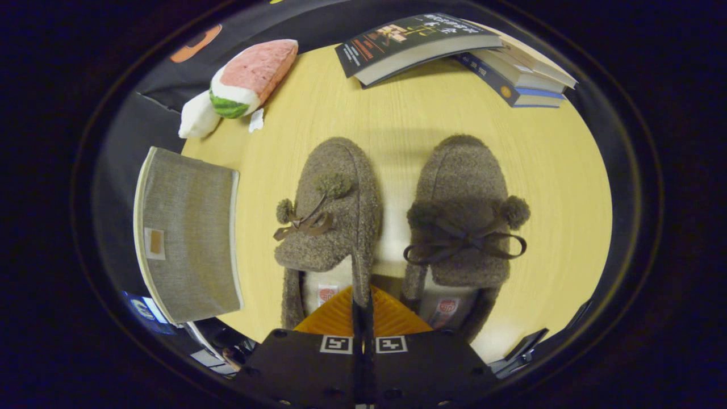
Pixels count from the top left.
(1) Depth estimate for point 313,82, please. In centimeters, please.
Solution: 25.1 cm, roughly.
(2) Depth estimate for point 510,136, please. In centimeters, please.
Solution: 16.2 cm, roughly.
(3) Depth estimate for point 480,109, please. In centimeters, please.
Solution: 17.6 cm, roughly.
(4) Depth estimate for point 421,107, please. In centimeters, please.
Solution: 19.6 cm, roughly.
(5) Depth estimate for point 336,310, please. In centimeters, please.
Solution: 9.8 cm, roughly.
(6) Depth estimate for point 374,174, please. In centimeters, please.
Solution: 19.7 cm, roughly.
